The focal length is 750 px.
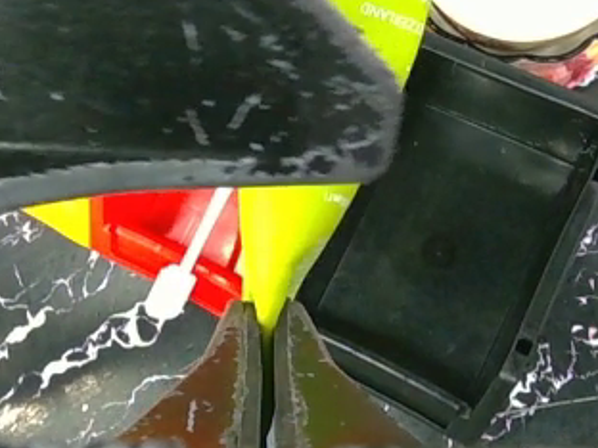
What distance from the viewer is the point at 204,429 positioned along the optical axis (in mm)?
88

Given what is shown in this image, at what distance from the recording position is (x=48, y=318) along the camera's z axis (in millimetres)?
470

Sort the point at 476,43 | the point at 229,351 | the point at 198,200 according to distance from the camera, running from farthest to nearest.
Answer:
the point at 198,200
the point at 476,43
the point at 229,351

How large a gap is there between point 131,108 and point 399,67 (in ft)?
0.242

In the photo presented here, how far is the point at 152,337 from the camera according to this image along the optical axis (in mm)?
457

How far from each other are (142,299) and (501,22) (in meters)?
0.261

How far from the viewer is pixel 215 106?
0.248 feet

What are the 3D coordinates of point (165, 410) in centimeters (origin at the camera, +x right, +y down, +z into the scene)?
(-1.6, 2.3, 9.1)

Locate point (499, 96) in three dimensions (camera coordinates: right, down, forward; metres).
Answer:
(0.104, -0.066, 0.392)

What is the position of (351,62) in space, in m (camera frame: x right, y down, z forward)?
(0.005, -0.016, 0.076)

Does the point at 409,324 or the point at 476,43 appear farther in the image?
the point at 409,324

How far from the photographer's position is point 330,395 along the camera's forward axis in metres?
0.096

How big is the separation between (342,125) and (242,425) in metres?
0.039

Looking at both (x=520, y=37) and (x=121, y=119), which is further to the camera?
(x=520, y=37)

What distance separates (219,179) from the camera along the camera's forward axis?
8.0cm

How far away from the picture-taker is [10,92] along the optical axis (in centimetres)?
7.1

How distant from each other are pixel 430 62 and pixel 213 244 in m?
0.156

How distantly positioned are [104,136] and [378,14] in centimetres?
6.9

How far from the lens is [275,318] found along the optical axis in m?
0.128

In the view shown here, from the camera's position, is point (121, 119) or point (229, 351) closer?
point (121, 119)

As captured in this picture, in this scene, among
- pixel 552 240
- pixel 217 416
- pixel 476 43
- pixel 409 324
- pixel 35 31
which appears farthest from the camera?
pixel 409 324

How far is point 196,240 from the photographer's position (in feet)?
1.359

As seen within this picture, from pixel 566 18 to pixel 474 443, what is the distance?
22.0cm
